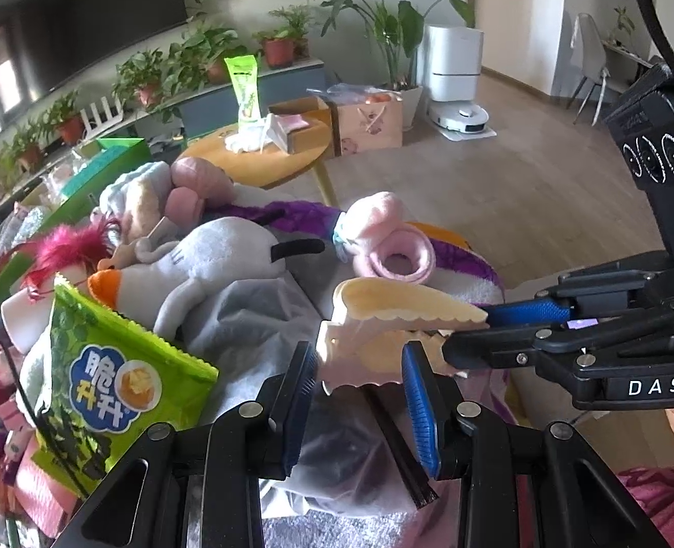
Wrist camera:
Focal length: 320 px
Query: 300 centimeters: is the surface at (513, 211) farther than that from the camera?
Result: no
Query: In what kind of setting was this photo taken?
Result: The photo was taken indoors, in what appears to be a living room.
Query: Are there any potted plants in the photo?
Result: Yes, there are several potted plants in the background.
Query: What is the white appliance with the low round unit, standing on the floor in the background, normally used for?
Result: Cleaning floors.
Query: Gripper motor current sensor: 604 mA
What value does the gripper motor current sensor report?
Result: 604 mA.
